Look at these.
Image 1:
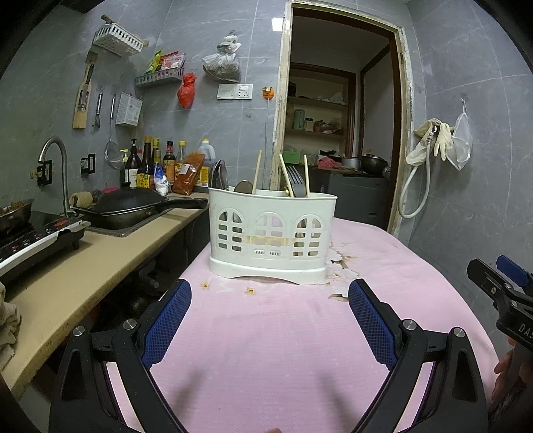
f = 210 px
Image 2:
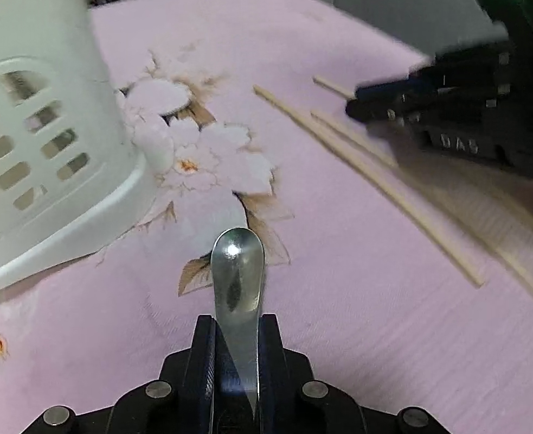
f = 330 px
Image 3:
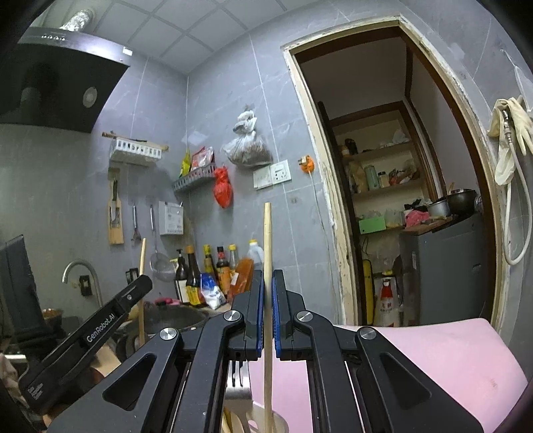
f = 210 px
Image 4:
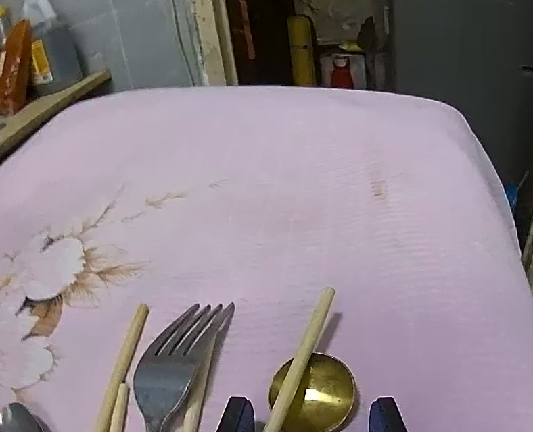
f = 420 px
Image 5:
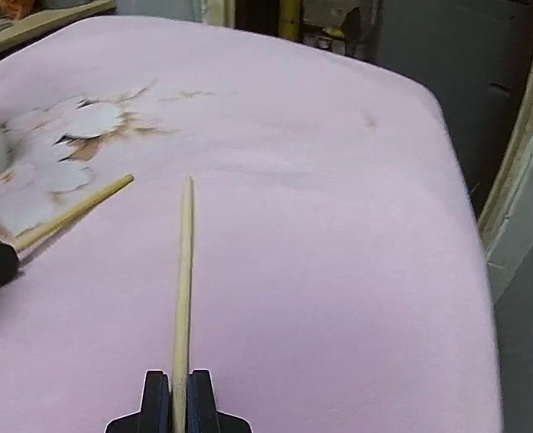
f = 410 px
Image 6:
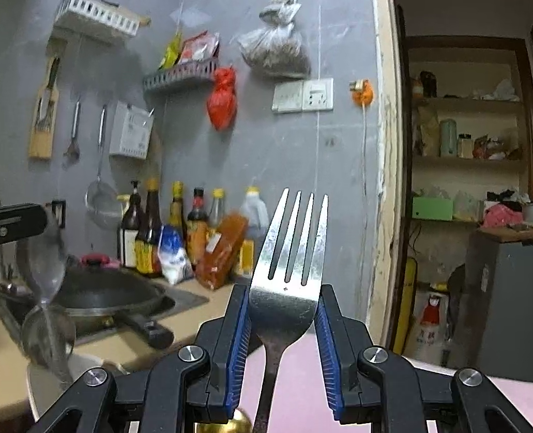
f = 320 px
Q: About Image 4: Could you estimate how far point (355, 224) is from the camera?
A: 20.6 cm.
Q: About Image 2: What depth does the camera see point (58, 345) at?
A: 13.2 cm.
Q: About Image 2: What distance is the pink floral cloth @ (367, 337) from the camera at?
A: 14.1 cm.
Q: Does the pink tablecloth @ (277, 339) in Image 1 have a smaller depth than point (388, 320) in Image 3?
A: Yes.
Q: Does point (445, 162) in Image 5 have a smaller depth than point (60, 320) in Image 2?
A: No.
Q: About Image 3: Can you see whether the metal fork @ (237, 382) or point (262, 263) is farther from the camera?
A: Point (262, 263).
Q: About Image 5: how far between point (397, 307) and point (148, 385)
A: 9.7 cm.
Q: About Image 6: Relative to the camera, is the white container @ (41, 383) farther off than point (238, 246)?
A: No.
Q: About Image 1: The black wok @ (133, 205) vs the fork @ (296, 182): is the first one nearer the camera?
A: No.
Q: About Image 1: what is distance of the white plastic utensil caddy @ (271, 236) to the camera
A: 27.1 cm.
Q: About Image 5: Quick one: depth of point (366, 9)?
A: 126.6 cm.
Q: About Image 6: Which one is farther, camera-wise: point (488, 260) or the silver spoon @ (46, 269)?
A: Point (488, 260).
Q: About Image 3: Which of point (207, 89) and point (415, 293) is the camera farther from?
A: Point (207, 89).
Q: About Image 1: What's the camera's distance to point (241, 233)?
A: 27.6 cm.
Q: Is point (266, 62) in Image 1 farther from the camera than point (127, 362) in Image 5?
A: Yes.
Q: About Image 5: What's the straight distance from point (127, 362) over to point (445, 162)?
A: 23.7 cm.
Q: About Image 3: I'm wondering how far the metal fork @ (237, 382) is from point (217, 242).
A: 90.6 cm.
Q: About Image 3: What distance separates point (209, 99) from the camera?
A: 106.4 cm.
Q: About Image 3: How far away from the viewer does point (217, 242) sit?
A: 99.5 cm.
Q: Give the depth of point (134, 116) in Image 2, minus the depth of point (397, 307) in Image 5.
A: 7.5 cm.
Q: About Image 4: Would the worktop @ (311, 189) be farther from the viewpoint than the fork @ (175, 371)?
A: Yes.
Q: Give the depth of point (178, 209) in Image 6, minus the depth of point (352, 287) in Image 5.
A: 75.2 cm.
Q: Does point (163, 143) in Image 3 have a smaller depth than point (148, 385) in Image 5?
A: No.
